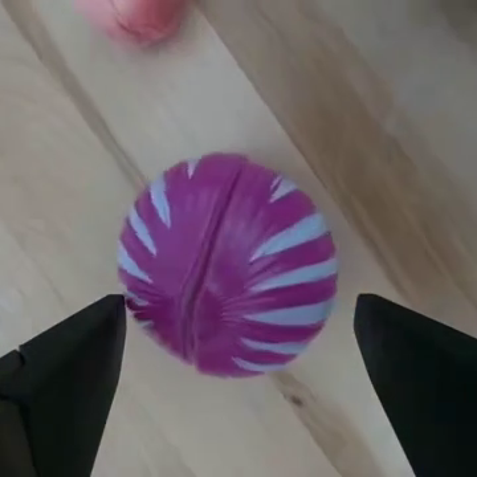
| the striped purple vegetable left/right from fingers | left: 0.5 centimeters |
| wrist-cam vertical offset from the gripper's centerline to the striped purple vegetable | up: 2.1 centimeters |
